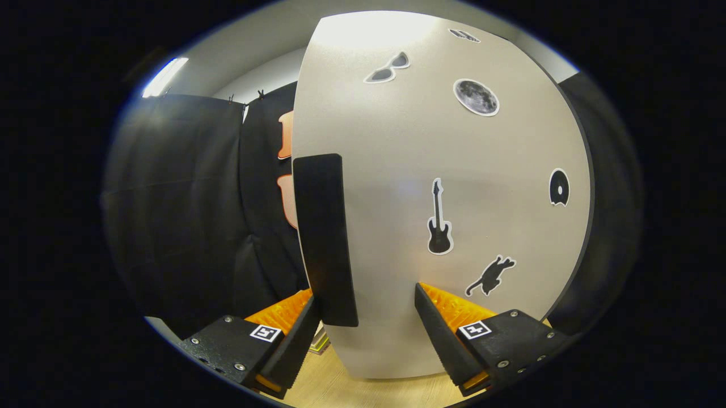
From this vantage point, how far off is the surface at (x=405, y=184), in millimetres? Looks like 132mm.
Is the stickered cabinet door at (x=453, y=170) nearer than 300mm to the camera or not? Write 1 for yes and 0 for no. 1
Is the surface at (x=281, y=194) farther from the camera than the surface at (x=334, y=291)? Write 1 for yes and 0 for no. 1
